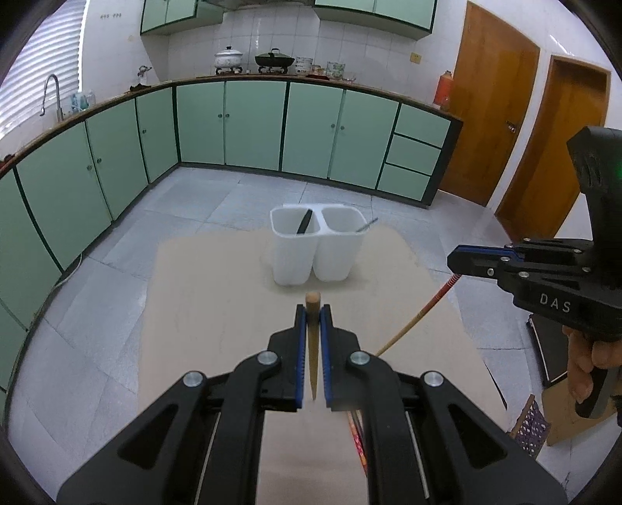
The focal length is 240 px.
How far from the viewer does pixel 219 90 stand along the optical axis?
1.316m

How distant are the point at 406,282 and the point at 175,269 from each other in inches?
18.14

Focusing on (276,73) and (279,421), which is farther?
(276,73)

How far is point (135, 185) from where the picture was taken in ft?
4.177

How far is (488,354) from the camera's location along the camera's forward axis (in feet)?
2.924

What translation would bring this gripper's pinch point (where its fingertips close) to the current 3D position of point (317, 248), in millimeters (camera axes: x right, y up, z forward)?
(9, 45, 245)

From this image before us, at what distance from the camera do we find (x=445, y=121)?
1.238 m

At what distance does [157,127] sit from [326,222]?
5.674 feet

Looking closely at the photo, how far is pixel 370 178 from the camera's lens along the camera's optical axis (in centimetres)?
165.8

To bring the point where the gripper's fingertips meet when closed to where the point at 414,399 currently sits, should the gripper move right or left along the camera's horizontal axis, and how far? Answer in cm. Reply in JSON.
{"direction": "right", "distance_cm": 3.2}

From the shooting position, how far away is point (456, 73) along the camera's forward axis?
51.71 inches

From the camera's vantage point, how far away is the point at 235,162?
1725mm

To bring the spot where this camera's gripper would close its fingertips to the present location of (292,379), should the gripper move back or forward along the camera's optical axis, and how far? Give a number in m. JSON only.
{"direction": "back", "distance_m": 0.064}

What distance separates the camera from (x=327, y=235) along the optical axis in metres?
0.348

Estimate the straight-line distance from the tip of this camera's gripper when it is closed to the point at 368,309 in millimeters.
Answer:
298

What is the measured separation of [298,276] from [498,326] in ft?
4.265

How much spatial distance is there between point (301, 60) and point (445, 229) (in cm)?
160.0

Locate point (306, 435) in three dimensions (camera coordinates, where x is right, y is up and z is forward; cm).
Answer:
(-0.8, -23.4, 24.5)

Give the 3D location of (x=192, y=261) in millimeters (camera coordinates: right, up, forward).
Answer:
(-235, -13, 428)

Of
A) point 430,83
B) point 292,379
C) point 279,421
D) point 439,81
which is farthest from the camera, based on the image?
point 430,83

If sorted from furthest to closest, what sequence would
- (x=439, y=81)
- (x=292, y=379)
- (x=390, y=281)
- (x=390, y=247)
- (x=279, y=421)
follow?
(x=439, y=81) > (x=390, y=247) > (x=390, y=281) > (x=279, y=421) > (x=292, y=379)

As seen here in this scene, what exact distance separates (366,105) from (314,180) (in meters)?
0.687

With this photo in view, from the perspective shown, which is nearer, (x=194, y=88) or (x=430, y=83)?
(x=194, y=88)

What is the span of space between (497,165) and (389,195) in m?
1.395

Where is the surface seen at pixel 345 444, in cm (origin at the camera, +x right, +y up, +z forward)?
(4.3, -24.9, 23.9)

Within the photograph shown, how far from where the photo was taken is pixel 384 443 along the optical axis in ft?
0.131

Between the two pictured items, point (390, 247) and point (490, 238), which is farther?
point (490, 238)
